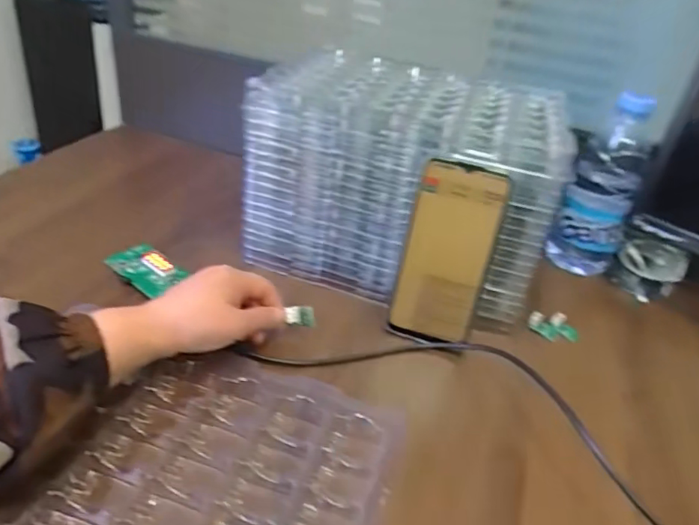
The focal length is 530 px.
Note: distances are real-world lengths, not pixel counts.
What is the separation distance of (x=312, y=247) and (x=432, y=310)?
0.436 feet

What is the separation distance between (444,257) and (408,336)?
0.265ft

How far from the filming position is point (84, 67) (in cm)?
156.9

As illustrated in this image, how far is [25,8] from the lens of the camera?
149.4cm

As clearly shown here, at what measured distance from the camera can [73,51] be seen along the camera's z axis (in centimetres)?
154.4

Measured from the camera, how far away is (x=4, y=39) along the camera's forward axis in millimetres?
1567

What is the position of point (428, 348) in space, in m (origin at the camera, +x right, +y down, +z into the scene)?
(0.071, 0.077, 0.478)

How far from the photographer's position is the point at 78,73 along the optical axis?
1.582m

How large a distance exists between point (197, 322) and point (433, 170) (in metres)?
0.218

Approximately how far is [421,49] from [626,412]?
497 millimetres

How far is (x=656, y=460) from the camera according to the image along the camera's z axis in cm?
40.5

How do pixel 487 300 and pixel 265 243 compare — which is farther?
pixel 265 243

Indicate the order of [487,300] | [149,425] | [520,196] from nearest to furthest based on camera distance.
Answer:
1. [149,425]
2. [520,196]
3. [487,300]

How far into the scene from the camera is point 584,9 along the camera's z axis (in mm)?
531

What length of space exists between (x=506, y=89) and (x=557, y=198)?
7.33 inches

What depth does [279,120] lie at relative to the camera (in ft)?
1.520

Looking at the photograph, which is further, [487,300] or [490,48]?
[490,48]

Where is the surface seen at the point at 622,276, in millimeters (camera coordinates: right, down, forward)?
(303, 15, 594)

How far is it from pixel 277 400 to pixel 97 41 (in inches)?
57.48

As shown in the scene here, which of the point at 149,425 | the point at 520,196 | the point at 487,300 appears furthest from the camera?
the point at 487,300

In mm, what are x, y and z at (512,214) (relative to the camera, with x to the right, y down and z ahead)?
(133, -39, 437)

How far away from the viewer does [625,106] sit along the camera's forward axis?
51.5 cm

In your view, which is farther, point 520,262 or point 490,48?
point 490,48
